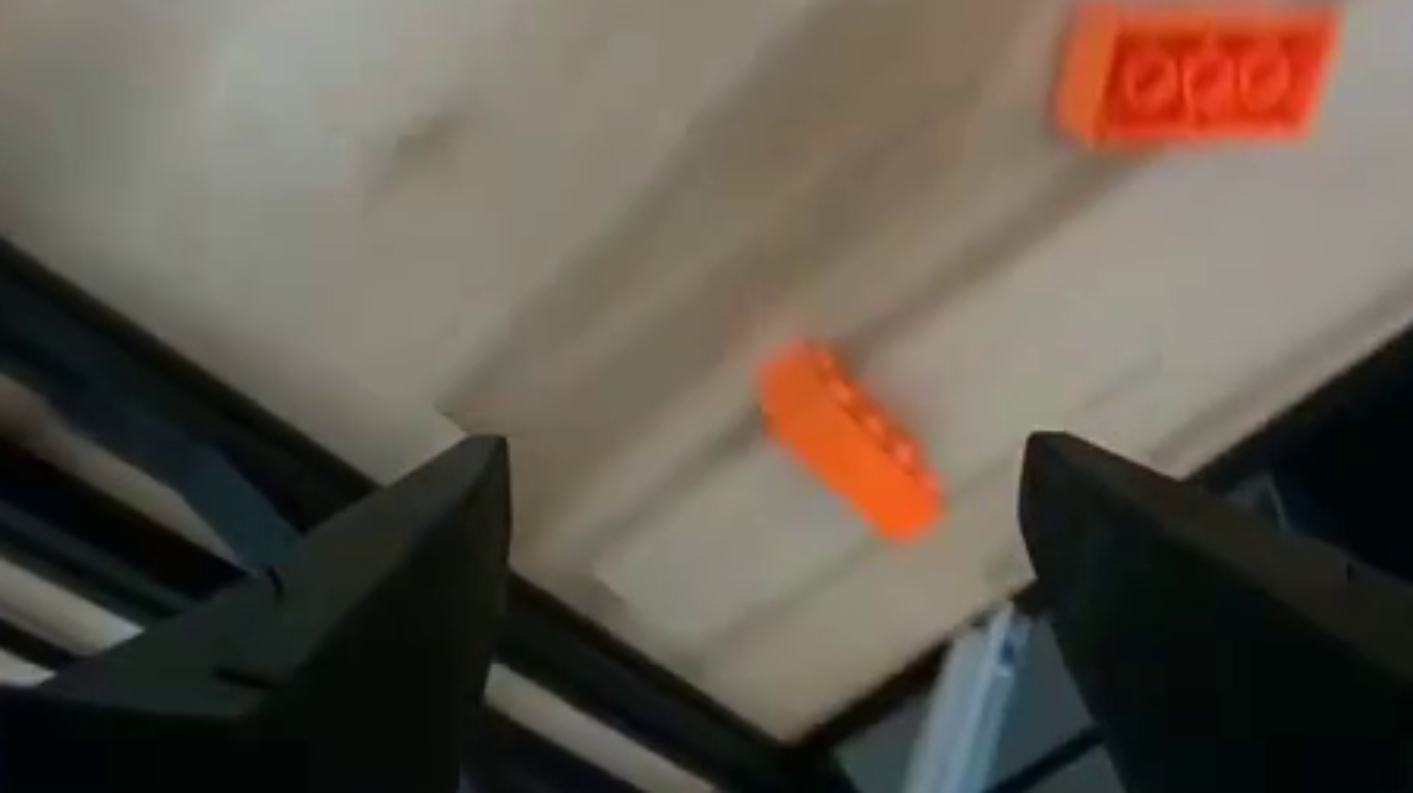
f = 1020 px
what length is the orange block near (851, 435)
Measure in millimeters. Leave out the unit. 76
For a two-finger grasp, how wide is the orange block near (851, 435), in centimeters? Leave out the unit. 3.0
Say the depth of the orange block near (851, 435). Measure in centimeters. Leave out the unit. 29.9
